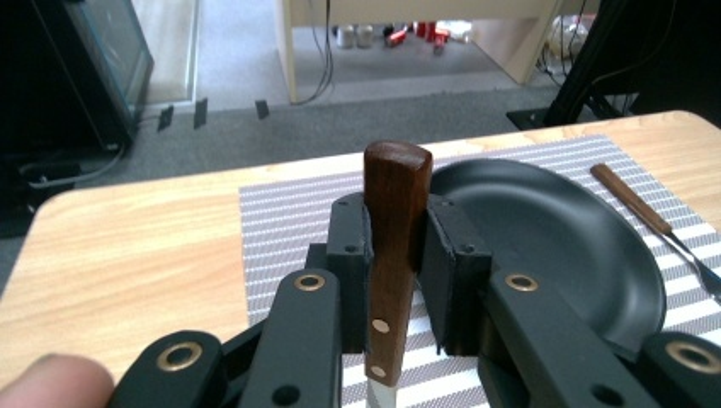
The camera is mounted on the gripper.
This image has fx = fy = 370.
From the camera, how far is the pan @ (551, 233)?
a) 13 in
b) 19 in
a
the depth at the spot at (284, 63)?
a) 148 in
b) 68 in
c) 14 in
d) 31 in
b
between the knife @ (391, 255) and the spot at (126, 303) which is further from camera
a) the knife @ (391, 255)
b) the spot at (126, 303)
b
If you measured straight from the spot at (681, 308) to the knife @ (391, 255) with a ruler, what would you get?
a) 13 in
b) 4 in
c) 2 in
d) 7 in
a
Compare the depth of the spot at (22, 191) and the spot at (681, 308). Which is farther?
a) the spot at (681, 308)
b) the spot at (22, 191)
b
